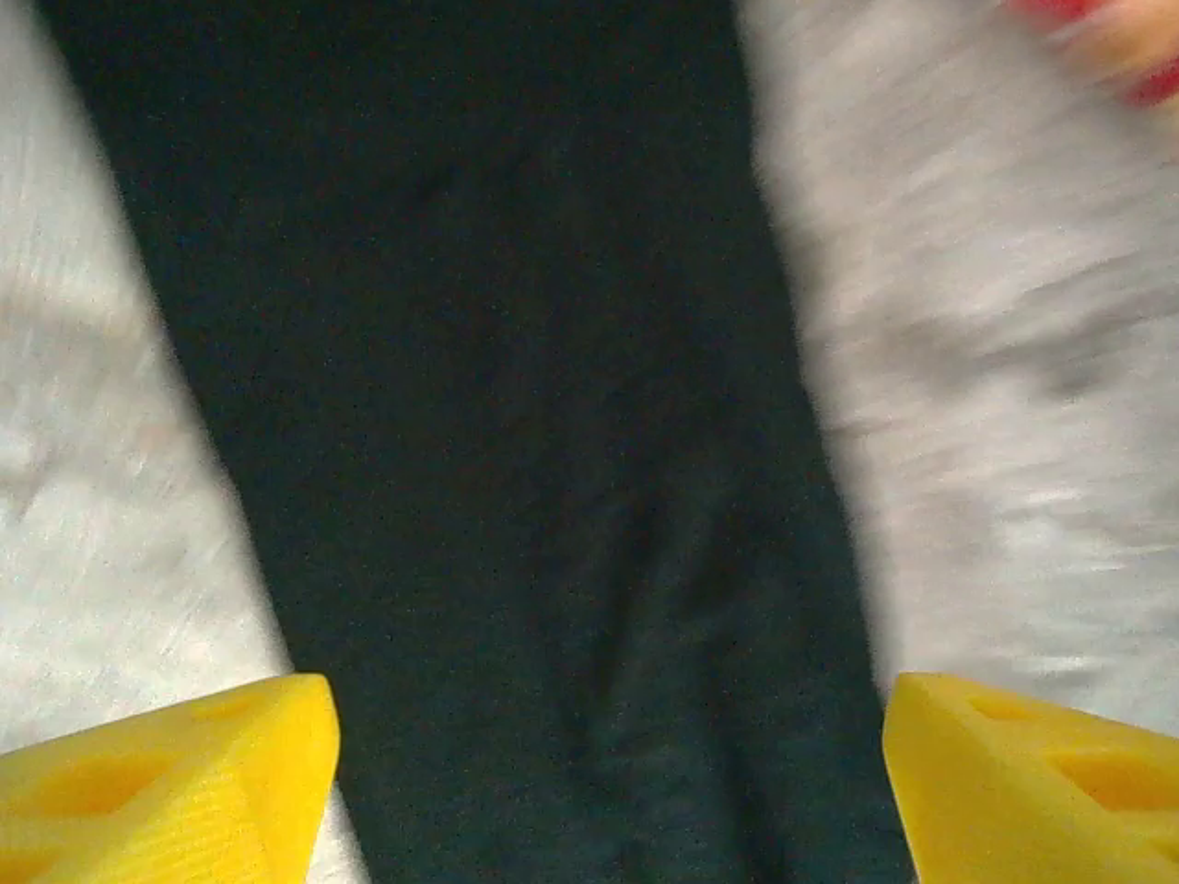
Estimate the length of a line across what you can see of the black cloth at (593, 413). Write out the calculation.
Real span ≈ 24.0 cm
Endpoints: (240, 492), (799, 367)
Span in pixels = √((799 − 240)² + (492 − 367)²) = 573 px
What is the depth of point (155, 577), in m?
0.23
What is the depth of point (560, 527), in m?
0.29
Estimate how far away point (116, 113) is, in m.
0.22
